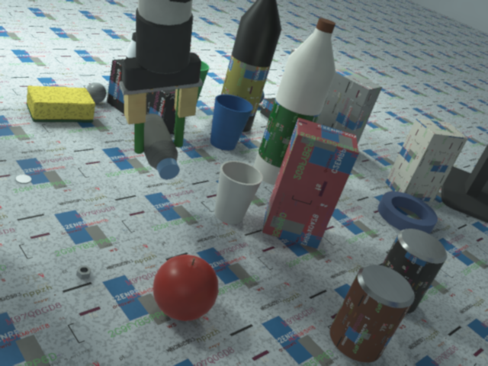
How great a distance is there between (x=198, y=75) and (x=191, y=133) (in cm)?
40.5

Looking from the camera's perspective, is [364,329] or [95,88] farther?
[95,88]

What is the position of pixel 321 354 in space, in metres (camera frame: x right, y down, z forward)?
(0.099, 0.220, 0.665)

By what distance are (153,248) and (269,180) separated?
12.47 inches

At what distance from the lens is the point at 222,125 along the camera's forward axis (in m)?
1.027

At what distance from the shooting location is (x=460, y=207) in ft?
3.631

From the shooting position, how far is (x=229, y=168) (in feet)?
2.802

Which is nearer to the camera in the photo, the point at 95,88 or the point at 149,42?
the point at 149,42

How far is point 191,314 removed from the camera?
2.029 feet

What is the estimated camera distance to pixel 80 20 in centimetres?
149.4

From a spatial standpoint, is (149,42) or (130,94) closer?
(149,42)

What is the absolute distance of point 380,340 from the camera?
0.646m

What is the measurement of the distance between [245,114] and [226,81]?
135 mm

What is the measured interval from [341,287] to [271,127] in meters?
0.323

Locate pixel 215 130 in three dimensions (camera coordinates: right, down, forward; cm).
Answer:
(-5.8, -10.7, 104.4)

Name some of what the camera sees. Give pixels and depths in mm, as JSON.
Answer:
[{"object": "box", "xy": [425, 158], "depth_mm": 1037}, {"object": "can", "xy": [416, 261], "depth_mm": 722}]

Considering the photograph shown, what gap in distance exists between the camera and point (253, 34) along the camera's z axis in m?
1.039

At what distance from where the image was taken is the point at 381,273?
2.158 feet
